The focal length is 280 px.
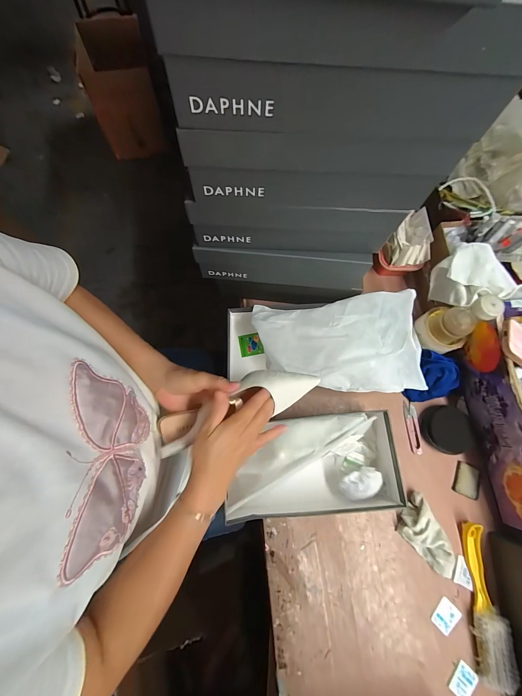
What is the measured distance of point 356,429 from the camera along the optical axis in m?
0.48

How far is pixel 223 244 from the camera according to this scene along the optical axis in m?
0.44

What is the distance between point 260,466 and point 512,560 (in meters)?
0.52

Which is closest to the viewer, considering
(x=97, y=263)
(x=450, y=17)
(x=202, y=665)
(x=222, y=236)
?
(x=450, y=17)

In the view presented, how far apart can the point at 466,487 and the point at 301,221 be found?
0.58 meters

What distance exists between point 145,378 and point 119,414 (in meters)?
0.10

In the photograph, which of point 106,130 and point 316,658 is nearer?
point 316,658

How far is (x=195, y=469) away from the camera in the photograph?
1.114 feet

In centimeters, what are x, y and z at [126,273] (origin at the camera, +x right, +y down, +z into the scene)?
(-69.5, -38.5, 142.0)

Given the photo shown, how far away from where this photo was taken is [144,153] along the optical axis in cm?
147.5

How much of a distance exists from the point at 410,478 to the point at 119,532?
513 millimetres

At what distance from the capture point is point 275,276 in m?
0.52

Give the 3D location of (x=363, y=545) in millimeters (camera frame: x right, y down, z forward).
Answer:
(188, 362, 506)

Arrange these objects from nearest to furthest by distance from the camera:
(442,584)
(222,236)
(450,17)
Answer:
1. (450,17)
2. (222,236)
3. (442,584)

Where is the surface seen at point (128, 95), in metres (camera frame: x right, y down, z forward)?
(-0.616, -1.169, 1.277)

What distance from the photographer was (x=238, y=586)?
42.91 inches

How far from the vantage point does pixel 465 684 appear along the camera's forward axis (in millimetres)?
449

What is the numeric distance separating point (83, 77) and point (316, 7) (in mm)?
1710

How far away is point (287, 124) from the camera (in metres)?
0.26

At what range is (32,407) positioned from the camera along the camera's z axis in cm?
22.0

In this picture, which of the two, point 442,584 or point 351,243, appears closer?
point 351,243

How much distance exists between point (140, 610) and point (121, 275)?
1.42m
